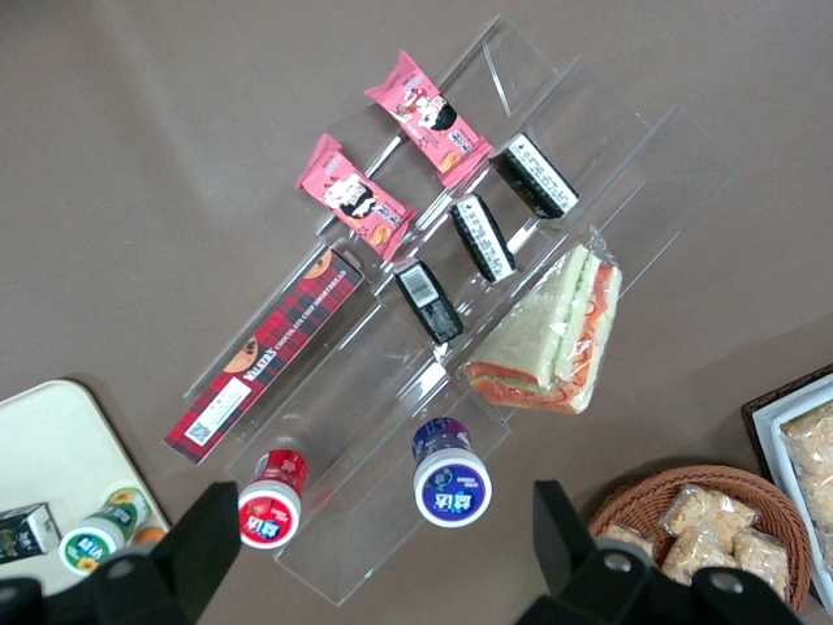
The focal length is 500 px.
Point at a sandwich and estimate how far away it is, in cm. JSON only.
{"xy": [539, 358], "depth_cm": 32.5}
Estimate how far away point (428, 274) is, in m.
0.416
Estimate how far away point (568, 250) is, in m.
0.411
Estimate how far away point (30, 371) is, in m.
0.549
